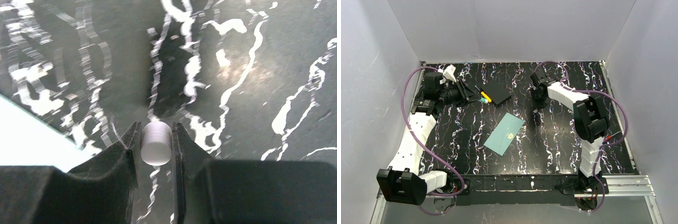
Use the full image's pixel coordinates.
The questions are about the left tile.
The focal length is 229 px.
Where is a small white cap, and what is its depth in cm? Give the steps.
Pixel: (155, 142)
Edges: (155, 122), (155, 166)
Span in pixels = 166 - 122 = 44 px
True span ~ 2.7 cm
Depth = focal length * true span / span in pixels = 229 * 2.7 / 44 = 14.1 cm
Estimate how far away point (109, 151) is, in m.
0.093
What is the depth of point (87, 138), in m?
0.190
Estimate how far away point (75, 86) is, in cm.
16.6
